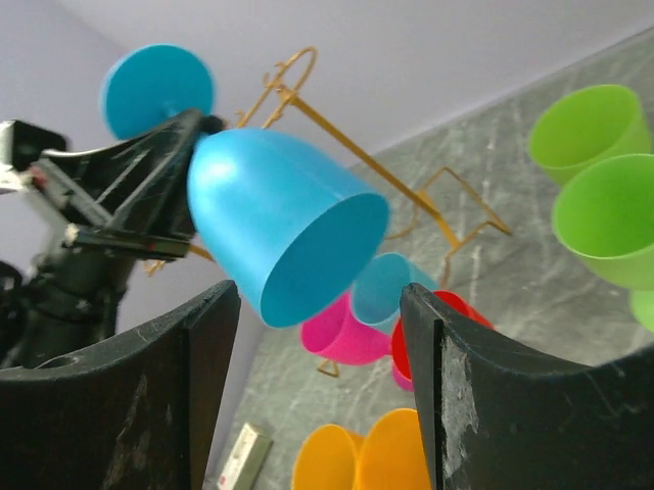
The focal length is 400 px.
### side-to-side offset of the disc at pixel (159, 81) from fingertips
103 millimetres to the left

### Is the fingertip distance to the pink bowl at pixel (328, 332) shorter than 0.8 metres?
yep

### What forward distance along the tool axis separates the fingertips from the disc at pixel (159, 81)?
147 millimetres

